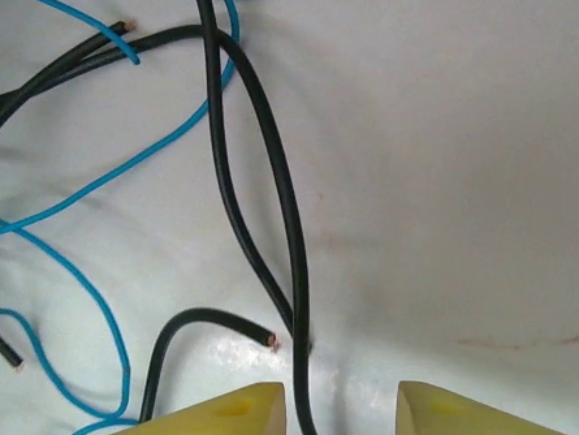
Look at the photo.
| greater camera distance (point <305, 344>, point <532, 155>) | point <305, 344> |
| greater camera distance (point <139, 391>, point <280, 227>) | point <139, 391> |
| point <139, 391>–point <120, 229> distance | 4.6 cm |
